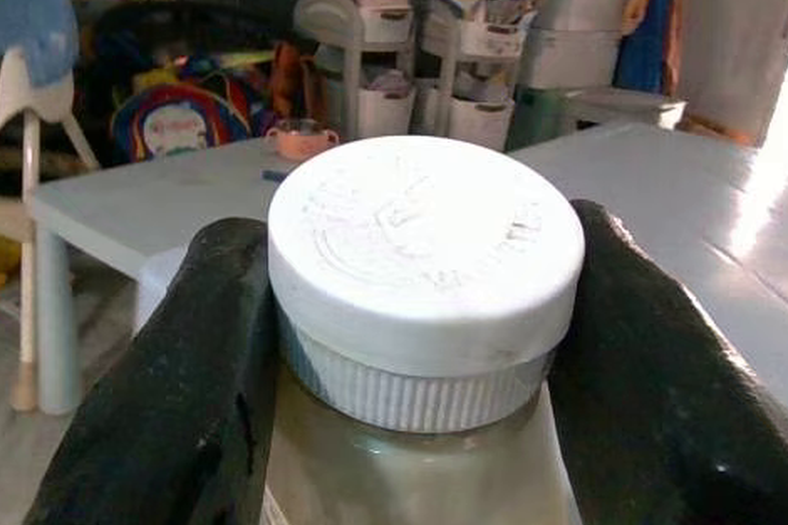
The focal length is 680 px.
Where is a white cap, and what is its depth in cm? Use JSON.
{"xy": [426, 257], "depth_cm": 7.2}
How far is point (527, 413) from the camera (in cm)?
7.9
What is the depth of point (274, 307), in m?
0.075
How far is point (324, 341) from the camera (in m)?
0.070
